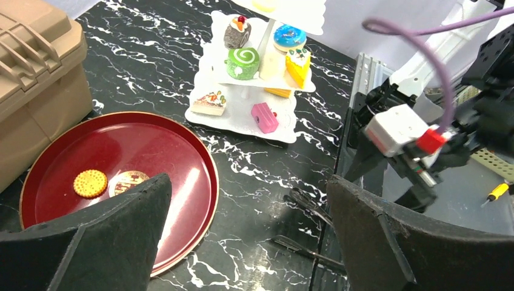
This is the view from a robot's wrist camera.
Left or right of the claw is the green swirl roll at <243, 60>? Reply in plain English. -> The green swirl roll at <243, 60> is positioned to the gripper's left.
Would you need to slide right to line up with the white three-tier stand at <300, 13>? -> Yes.
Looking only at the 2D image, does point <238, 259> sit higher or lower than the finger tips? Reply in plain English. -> In the 2D image, point <238, 259> appears lower than the finger tips.
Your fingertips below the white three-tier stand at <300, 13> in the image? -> Yes.
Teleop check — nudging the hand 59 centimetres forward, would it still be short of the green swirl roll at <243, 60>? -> No.
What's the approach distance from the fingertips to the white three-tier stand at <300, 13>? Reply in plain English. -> The fingertips would come level with the white three-tier stand at <300, 13> after a forward move of 13.1 inches.
